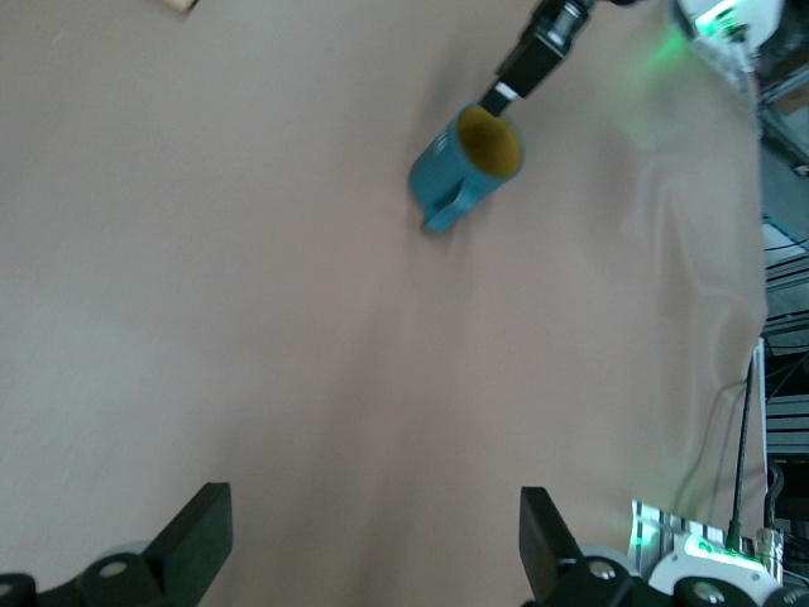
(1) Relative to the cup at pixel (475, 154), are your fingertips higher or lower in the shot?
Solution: lower
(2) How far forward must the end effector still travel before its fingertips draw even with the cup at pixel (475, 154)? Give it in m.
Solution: about 0.301 m
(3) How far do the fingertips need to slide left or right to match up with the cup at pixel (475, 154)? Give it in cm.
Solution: right 7.2 cm
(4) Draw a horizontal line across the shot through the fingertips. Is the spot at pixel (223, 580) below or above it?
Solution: below
